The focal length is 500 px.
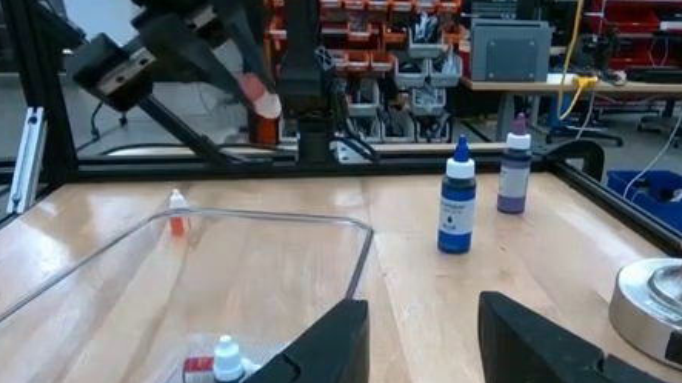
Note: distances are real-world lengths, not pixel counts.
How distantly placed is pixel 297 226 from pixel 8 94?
4872 mm

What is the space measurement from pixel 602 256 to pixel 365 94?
5.940 ft

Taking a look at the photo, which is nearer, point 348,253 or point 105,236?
point 348,253

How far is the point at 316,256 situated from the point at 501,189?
238mm

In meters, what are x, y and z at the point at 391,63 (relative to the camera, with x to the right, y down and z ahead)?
(0.219, -0.536, 2.130)

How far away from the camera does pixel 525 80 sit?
211.4 centimetres

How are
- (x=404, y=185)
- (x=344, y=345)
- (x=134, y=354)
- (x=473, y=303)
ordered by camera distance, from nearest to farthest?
(x=344, y=345) → (x=134, y=354) → (x=473, y=303) → (x=404, y=185)

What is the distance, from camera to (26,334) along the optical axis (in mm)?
375

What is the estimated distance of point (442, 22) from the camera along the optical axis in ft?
6.83

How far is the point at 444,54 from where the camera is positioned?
209.0 centimetres

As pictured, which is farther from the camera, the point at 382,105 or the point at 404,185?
the point at 382,105

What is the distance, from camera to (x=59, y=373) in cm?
33.2

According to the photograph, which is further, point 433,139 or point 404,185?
point 433,139

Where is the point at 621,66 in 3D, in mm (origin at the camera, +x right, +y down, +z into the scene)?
(1530, -681, 2645)

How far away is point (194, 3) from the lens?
325 millimetres

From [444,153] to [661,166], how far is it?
9.472 ft

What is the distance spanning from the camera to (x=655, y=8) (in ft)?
11.98

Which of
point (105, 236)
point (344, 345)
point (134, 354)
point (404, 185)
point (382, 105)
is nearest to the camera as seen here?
point (344, 345)

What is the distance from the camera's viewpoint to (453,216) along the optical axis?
46.5 centimetres

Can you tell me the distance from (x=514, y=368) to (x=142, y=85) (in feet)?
1.10

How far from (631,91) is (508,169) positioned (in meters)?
1.98

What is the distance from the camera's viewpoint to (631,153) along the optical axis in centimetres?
334.0

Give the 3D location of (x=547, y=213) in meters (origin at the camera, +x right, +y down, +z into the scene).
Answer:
(0.245, 0.026, 0.573)
